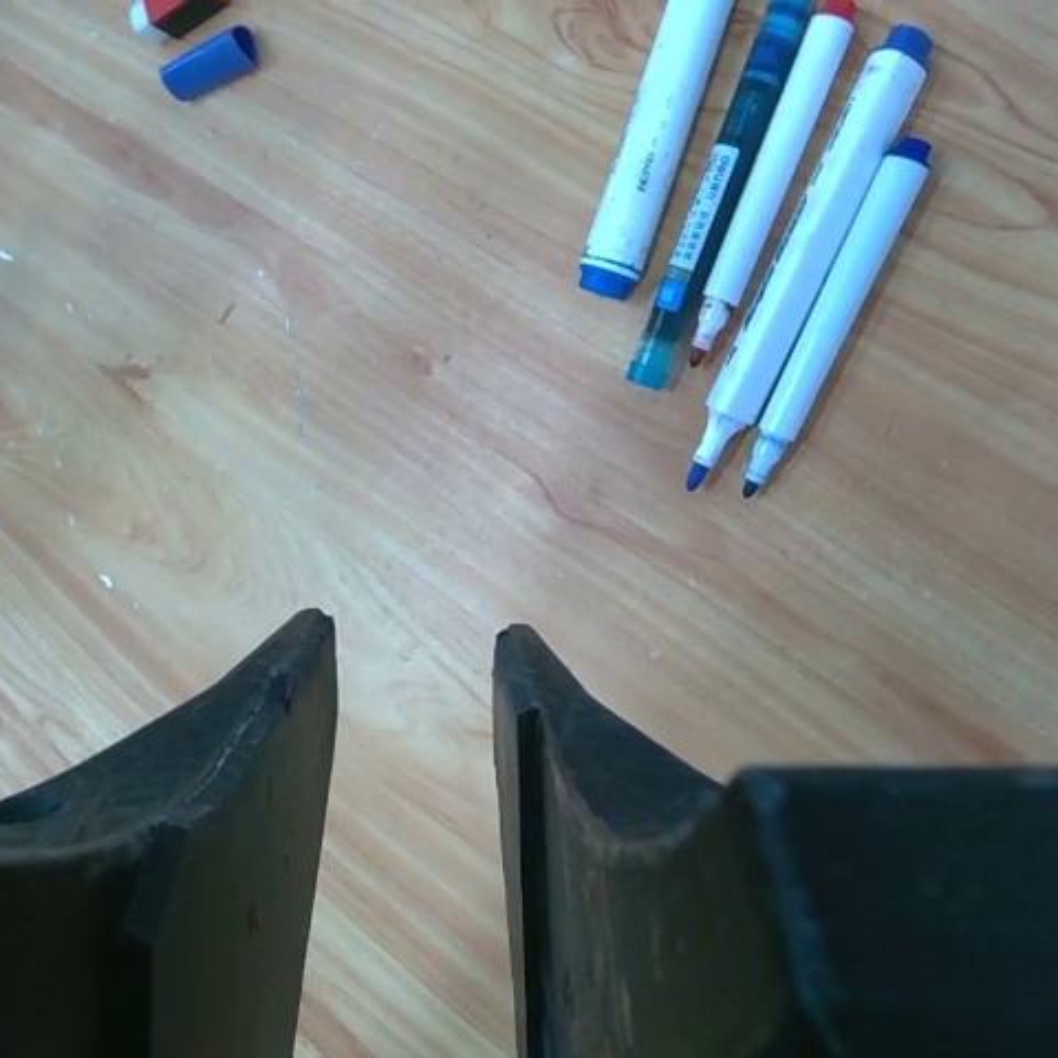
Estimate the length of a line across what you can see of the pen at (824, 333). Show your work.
Real size ≈ 8.7 cm
Edge pixels: (746, 497), (918, 139)
Size in pixels = √((918 − 746)² + (497 − 139)²) = 397 px
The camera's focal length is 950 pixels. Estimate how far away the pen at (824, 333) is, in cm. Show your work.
Depth = focal length × real size ÷ size in pixels = 950 × 8.7 ÷ 397 = 20.8 cm
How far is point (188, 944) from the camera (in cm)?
6.8
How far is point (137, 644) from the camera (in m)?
0.323
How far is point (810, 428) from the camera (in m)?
0.227
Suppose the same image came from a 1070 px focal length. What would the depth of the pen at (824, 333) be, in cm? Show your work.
Depth = focal length × real size ÷ size in pixels = 1070 × 8.7 ÷ 397 = 23.4 cm
